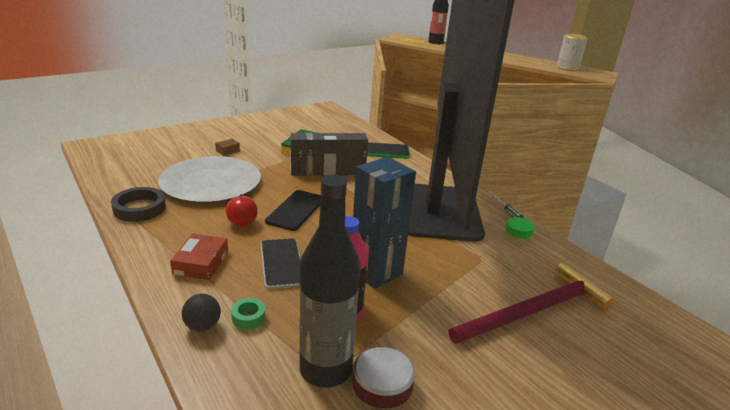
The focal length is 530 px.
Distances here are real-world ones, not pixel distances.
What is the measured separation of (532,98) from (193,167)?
104.0 cm

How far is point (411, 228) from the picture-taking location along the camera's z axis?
1.079 metres

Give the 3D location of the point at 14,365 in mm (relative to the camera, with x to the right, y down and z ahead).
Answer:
(-491, 225, 742)

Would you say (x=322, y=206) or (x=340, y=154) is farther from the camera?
(x=340, y=154)

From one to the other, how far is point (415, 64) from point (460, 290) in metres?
1.425

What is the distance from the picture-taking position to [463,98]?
0.950 metres

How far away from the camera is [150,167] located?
1255mm

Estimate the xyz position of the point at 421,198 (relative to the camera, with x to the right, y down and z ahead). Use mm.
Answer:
(128, -16, 1193)

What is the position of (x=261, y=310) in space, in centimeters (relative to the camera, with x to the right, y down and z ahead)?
(-16.2, 16.4, 82.4)

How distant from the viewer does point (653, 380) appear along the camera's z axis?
2.558 ft

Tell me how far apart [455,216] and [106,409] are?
1373mm

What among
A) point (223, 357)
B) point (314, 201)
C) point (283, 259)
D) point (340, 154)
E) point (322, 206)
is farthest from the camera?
point (340, 154)

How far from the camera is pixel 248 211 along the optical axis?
40.67 inches

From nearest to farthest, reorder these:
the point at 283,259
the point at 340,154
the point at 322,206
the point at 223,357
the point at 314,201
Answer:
the point at 322,206 → the point at 223,357 → the point at 283,259 → the point at 314,201 → the point at 340,154

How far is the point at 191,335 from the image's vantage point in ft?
2.610

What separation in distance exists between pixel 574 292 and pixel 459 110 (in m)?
0.385

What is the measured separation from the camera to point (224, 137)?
1.436 meters

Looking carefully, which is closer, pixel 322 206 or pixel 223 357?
pixel 322 206

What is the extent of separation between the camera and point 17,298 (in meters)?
1.140

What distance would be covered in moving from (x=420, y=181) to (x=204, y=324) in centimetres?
67.6

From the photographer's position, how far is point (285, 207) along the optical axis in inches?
44.19

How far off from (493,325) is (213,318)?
1.412 feet

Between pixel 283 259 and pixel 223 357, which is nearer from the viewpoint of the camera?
pixel 223 357
